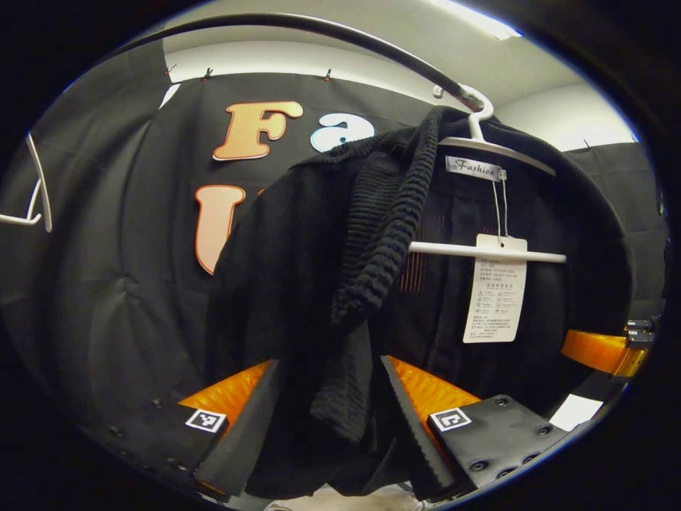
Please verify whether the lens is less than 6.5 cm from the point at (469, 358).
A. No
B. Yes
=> A
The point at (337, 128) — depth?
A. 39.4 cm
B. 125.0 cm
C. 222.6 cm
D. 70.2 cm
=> D
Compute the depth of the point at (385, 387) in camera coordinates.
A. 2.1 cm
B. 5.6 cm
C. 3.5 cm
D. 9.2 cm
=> D
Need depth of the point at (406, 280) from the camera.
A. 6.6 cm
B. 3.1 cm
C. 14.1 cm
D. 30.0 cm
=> C
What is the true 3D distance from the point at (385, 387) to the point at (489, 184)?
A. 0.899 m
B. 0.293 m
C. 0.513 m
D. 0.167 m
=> D
